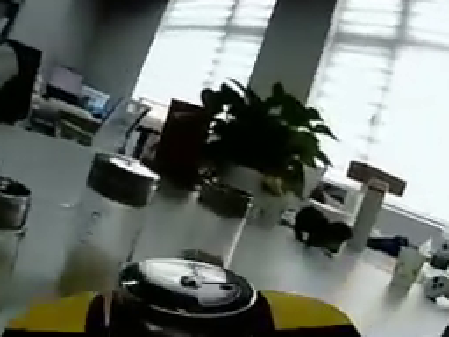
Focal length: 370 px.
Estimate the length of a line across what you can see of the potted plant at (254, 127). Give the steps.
True span ~ 36.0 cm
Endpoints: (220, 88), (304, 184)
Span in pixels = sqrt((304 - 220)**2 + (184 - 88)**2) = 128 px
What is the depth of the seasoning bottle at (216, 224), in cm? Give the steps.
True span ~ 4.9 cm
Endpoints: (194, 218), (241, 231)
Span in pixels = sqrt((241 - 194)**2 + (231 - 218)**2) = 49 px
Distance from the camera = focal length * true span / span in pixels = 370 * 4.9 / 49 = 37.0 cm
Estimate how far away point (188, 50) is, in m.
3.961
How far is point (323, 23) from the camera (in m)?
2.756
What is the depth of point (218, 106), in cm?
102.4
